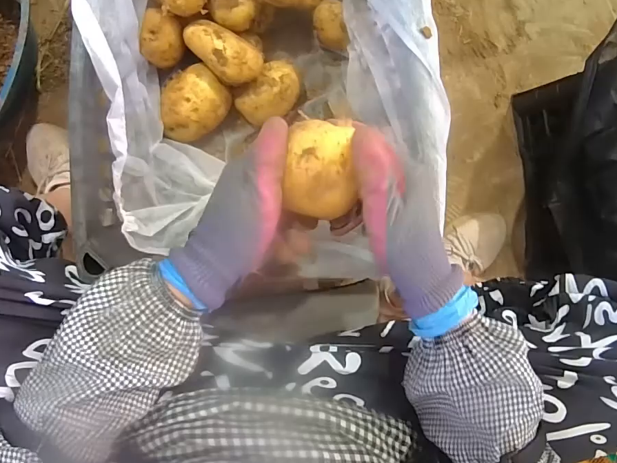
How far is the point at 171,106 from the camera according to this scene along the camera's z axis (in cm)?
53.4

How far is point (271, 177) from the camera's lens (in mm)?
285

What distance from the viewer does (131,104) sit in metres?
0.464

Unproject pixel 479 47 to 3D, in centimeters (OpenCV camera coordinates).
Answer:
(30.0, -31.9, 64.8)

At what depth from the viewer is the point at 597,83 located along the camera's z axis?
1.414 ft

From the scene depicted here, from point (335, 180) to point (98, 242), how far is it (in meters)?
0.226

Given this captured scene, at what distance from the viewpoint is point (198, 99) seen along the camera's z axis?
0.525 m

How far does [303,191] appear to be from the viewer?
295 millimetres

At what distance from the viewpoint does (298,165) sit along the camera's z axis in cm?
29.0

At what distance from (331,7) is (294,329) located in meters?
0.421

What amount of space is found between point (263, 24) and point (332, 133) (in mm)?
363

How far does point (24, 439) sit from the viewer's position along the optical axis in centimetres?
23.2

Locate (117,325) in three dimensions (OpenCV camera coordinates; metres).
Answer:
(-0.126, 0.062, 0.257)

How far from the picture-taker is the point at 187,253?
28.1cm

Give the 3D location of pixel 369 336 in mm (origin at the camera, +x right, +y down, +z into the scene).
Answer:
(68, 115, 455)

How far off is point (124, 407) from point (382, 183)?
243mm
